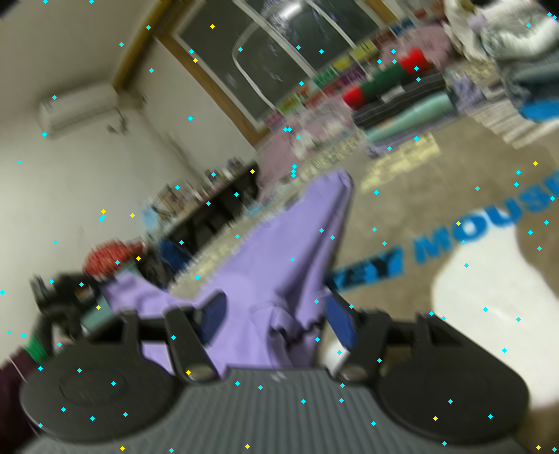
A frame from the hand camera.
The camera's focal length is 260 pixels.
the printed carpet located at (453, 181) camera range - 22.0 cm
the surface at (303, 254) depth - 26.6 cm
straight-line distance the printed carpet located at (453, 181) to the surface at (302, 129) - 153.0 cm
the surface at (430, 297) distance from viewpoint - 14.4 cm
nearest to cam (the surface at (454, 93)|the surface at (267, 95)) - the surface at (454, 93)
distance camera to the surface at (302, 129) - 160.7 cm
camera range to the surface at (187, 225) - 164.4 cm
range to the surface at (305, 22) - 140.4 cm
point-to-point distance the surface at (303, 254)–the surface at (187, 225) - 151.1 cm
